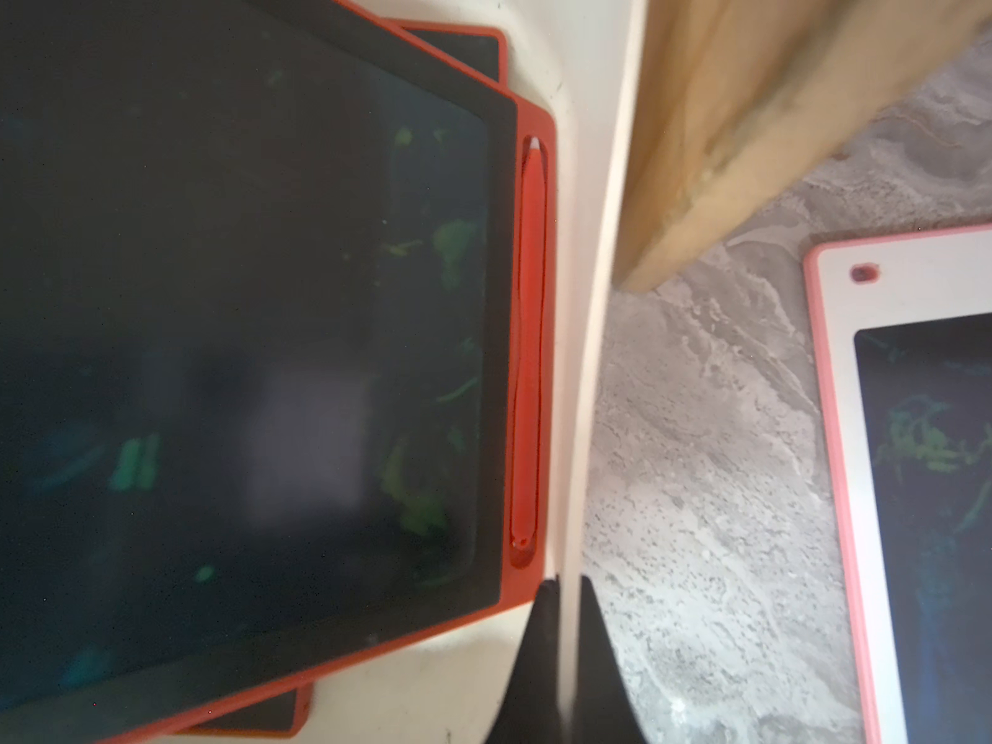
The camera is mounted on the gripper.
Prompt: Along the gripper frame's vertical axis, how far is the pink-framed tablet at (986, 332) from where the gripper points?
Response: up 3.3 centimetres

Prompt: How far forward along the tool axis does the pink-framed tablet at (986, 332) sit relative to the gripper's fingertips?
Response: about 7.3 centimetres

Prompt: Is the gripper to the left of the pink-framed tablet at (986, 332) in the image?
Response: yes

